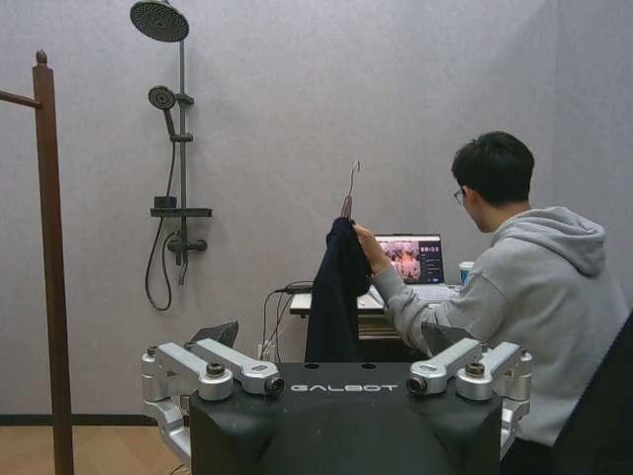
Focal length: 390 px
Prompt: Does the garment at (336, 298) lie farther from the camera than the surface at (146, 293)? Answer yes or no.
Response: no

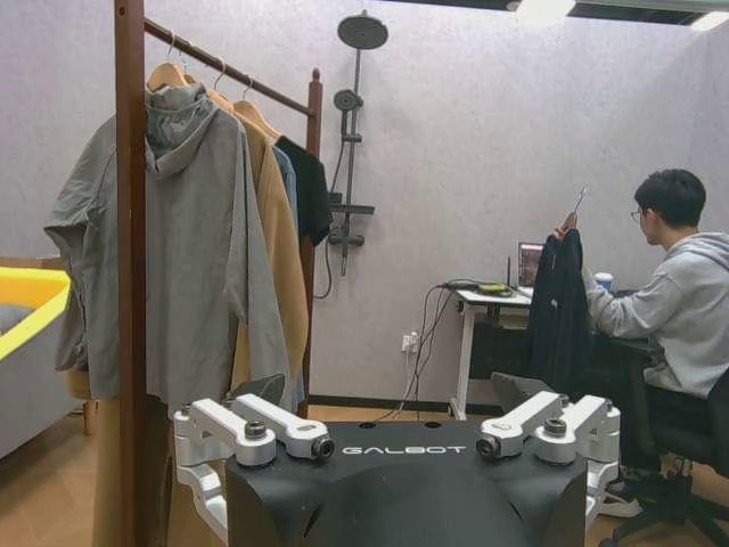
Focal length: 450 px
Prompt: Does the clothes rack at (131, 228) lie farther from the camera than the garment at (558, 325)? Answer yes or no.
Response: no

